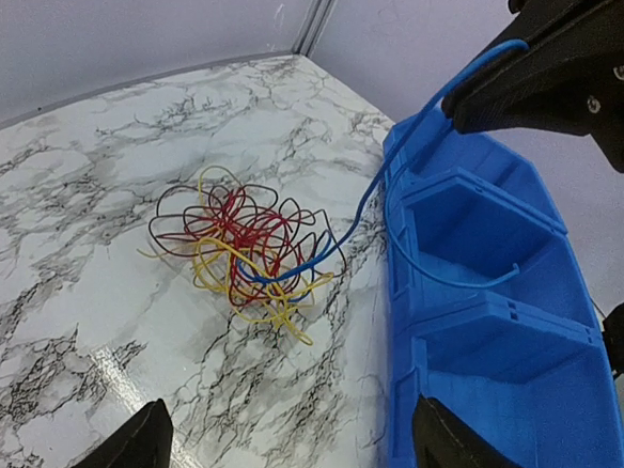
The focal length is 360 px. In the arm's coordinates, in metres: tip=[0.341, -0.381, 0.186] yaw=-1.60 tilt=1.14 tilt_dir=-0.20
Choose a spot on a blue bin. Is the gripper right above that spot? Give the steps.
Blue bin: pixel (528, 379)
Going straight down, the gripper lands at: (210, 456)
Offset right in the image ≈ 0.348 m
Offset up in the image ≈ 0.059 m
Image right, in the arm's axes = (cos(yaw), sin(yaw)) = (cos(-1.60), sin(-1.60)) = (-0.029, -1.000)
Image up, in the arm's axes = (-sin(yaw), cos(yaw)) = (1.000, -0.029)
Move = offset right × image right + offset up × image up = 0.348 × (-0.029, -1.000) + 0.059 × (1.000, -0.029) = (0.049, -0.350) m
Target = tip + move = (0.341, -0.381) + (0.049, -0.350) = (0.390, -0.731) m
Distance to move = √(0.049² + (-0.350)²) = 0.353 m
Lined up (within 0.02 m)? 0.353 ≥ 0.02, so no
